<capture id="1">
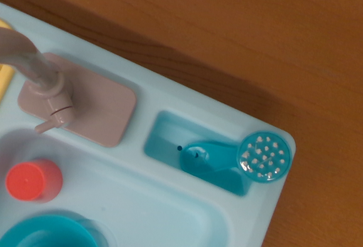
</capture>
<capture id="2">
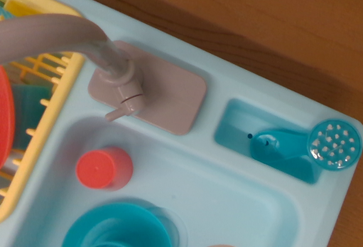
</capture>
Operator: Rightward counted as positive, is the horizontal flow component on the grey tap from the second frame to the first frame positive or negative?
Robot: negative
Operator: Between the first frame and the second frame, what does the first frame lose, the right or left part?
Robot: left
